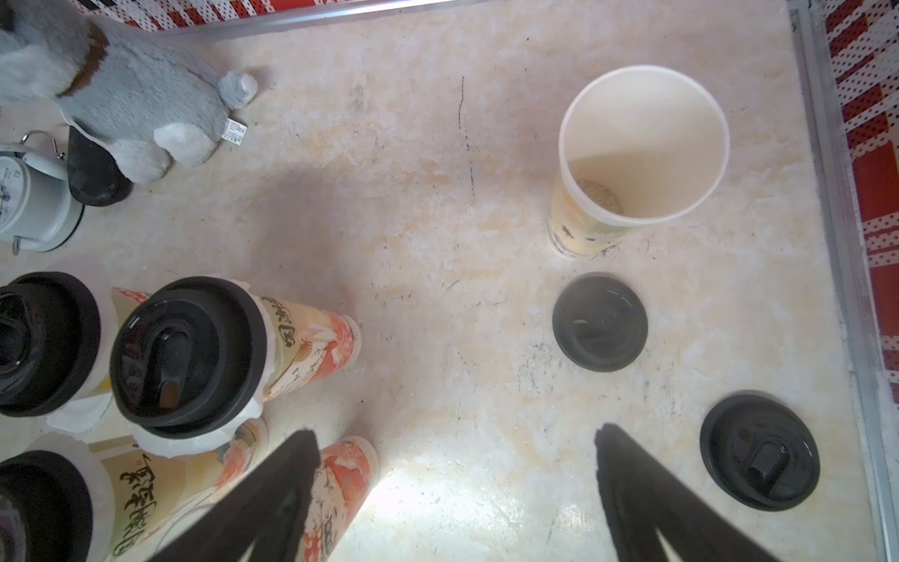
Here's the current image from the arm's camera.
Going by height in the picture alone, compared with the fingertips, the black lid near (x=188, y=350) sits higher.
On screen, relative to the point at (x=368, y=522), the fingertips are higher.
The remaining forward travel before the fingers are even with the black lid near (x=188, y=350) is 8.1 cm.
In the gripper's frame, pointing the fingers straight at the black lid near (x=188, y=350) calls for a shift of 15.4 cm to the left and 2.9 cm down.
